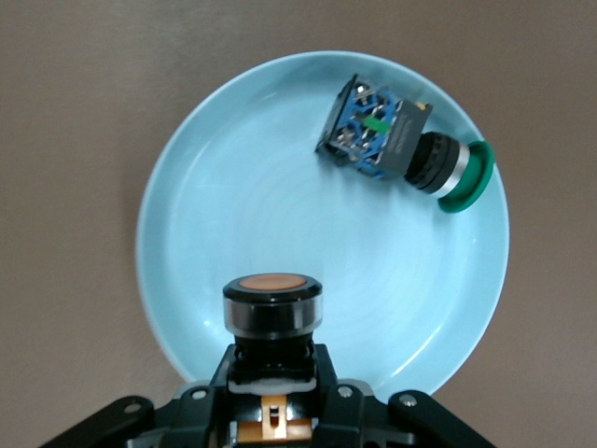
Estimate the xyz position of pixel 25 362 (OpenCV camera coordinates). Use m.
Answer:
(-0.128, 0.062, 0.166)

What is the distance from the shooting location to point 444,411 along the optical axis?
105mm

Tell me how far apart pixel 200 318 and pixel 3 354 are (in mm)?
88

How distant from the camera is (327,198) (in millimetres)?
186

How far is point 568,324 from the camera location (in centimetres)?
23.0

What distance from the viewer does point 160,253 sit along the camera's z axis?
16.5cm

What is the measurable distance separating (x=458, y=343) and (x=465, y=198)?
0.270ft

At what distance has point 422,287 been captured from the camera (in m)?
0.203

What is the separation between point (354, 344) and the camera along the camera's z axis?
0.642ft

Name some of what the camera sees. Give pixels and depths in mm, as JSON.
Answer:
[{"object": "light blue plate", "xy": [233, 188], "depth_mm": 175}, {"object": "switch", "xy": [273, 307], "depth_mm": 119}]

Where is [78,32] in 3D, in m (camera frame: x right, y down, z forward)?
(-0.098, -0.086, 0.158)

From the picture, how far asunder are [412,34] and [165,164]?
144mm

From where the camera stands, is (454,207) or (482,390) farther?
(482,390)

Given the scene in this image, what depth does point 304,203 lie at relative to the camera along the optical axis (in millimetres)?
184

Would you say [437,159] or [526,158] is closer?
[437,159]

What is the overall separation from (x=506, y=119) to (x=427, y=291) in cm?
10.9

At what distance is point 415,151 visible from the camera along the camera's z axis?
16.9 centimetres

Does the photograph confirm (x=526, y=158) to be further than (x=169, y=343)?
Yes
